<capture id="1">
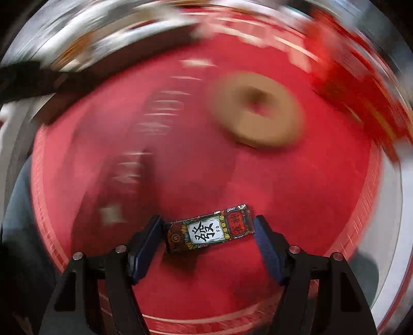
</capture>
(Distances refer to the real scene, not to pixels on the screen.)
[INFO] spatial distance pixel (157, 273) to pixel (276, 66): 0.287 m.
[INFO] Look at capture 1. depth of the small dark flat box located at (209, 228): 0.109 m.
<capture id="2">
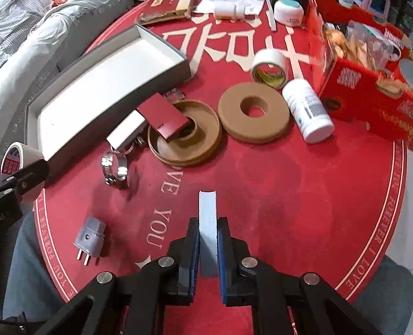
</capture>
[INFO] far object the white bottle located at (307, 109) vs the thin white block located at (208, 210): The white bottle.
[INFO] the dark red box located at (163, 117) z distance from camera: 0.210 m.
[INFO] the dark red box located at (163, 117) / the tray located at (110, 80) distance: 0.169 m.
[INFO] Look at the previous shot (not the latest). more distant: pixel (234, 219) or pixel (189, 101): Pixel (189, 101).
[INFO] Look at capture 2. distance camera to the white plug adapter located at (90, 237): 0.180 m.
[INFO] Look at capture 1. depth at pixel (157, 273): 0.119 m.
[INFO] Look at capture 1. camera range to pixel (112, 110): 0.151 m.
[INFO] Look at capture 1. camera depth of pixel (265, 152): 0.142 m.
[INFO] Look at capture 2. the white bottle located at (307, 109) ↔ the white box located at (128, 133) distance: 0.199 m.
